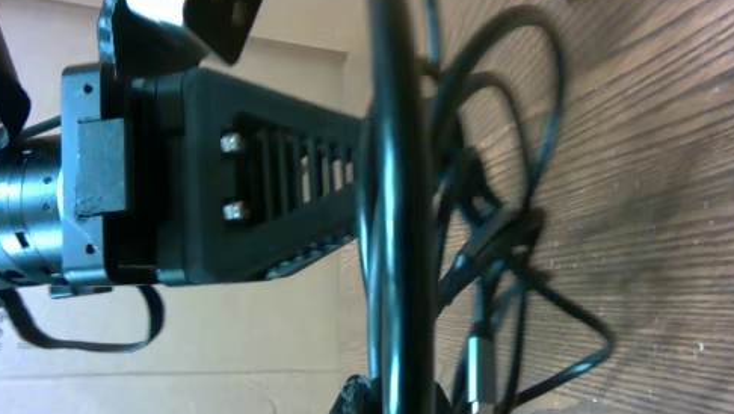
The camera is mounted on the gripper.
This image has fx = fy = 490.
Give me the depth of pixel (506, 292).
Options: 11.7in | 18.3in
11.7in
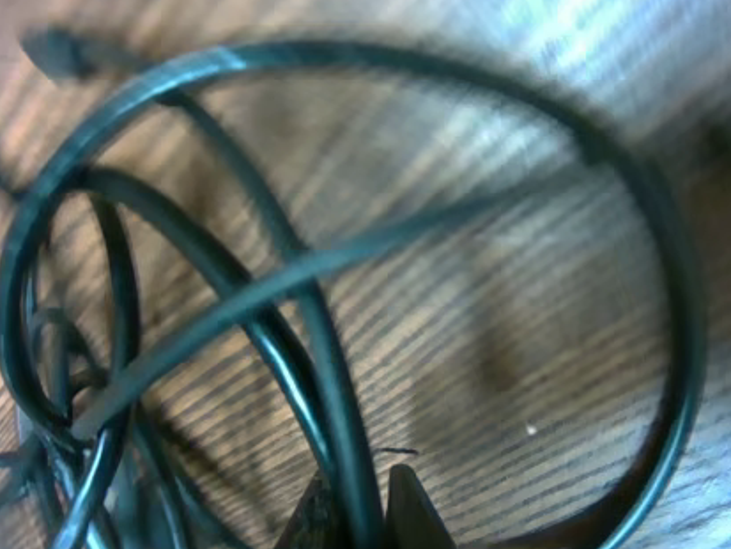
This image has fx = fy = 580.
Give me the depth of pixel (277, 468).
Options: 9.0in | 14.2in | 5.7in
5.7in
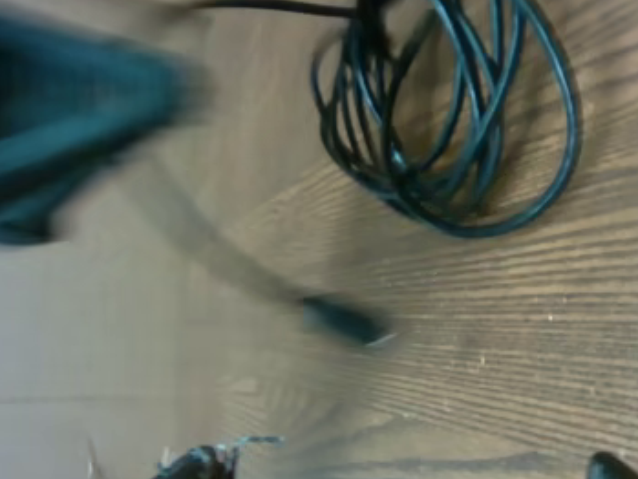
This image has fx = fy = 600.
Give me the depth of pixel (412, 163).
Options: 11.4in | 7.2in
11.4in
